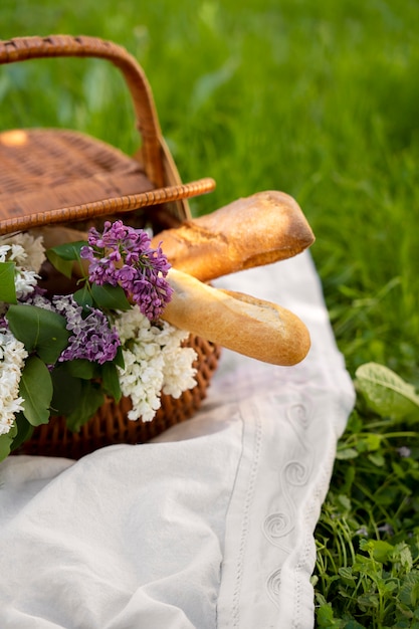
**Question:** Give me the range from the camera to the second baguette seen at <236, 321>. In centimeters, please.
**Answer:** 123.3 cm

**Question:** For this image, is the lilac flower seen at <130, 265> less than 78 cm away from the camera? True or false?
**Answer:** false

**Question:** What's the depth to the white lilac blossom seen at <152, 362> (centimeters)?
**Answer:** 122.5 cm

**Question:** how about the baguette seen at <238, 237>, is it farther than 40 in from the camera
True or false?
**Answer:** true

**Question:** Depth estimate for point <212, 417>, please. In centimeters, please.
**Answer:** 140.7 cm

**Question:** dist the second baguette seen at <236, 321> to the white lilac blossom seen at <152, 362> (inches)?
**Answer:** 4.0 in

